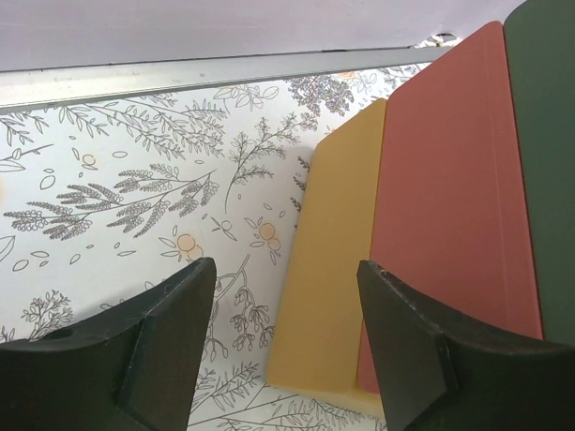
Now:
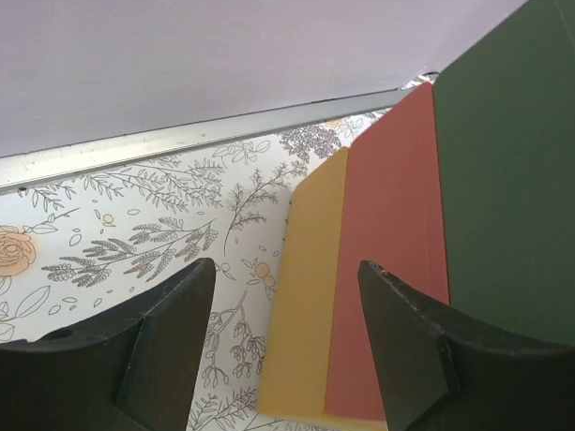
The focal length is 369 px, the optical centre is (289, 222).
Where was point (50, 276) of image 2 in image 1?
[15, 225]
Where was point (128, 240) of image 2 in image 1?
[112, 187]
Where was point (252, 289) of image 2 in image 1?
[256, 252]
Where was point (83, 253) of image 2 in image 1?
[58, 199]
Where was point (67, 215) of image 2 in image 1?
[37, 151]
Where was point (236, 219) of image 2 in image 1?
[240, 172]
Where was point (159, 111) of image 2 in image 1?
[153, 37]
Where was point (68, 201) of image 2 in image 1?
[39, 135]
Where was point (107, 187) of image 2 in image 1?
[88, 123]
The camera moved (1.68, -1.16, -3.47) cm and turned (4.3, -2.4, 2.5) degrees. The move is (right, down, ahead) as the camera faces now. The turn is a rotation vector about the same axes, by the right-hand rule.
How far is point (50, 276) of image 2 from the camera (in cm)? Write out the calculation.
In image 1: (15, 225)
Lens distortion: small
With the camera's turn undone = (15, 225) rotated by (-4.3, 2.4, -2.5) degrees = (38, 264)
Parallax in x = 38 - 50 = -12 px
Pixels from centre = 38 - 289 = -251 px
Depth = (focal length * move right - pixels from centre * move ahead) / parallax = (369 * 1.68 - (-251) * (-3.47)) / (-12) = (619.92 - 870.97) / (-12) = -251.05 / (-12) = 20.9 cm
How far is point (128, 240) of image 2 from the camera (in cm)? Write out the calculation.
In image 1: (112, 187)
Lens distortion: small
With the camera's turn undone = (112, 187) rotated by (-4.3, 2.4, -2.5) degrees = (131, 222)
Parallax in y = 222 - 240 = -18 px
Pixels from centre = 222 - 222 = 0 px
Depth = (focal length * move down - pixels from centre * move ahead) / parallax = (369 * (-1.16) - 0 * (-3.47)) / (-18) = (-428.04 - 0) / (-18) = -428.04 / (-18) = 23.8 cm
